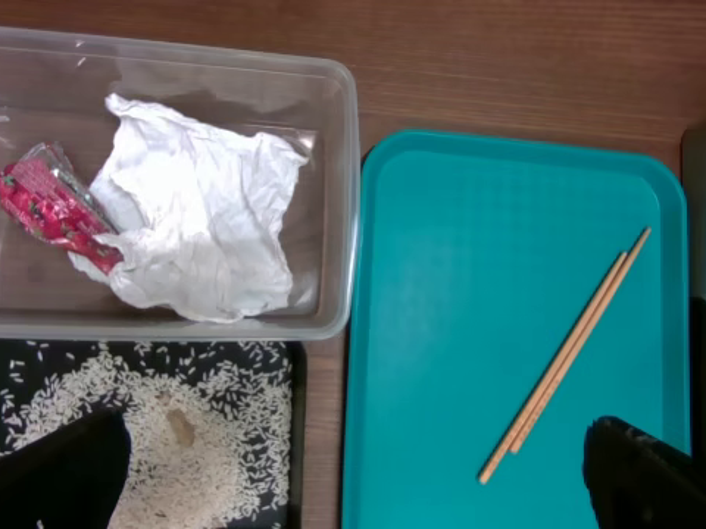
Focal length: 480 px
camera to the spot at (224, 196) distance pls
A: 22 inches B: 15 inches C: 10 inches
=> B: 15 inches
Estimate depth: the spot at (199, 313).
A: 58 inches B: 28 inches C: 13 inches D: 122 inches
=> C: 13 inches
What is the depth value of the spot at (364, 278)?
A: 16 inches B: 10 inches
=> A: 16 inches
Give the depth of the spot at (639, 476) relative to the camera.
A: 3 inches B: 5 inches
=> A: 3 inches
